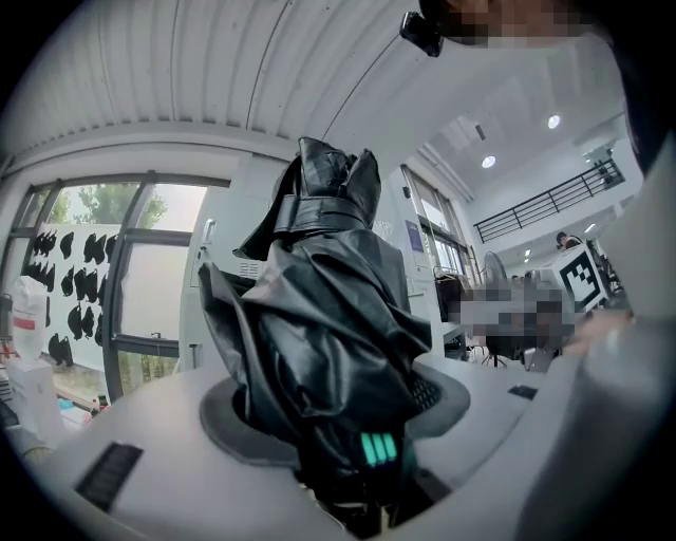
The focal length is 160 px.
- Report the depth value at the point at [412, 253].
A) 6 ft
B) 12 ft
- A
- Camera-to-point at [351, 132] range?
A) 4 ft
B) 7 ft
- A
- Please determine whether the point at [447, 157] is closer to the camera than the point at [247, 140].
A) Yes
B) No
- B
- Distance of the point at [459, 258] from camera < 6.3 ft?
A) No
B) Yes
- A
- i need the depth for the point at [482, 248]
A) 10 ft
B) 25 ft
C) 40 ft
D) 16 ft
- D
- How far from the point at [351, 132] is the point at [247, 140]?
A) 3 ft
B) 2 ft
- A
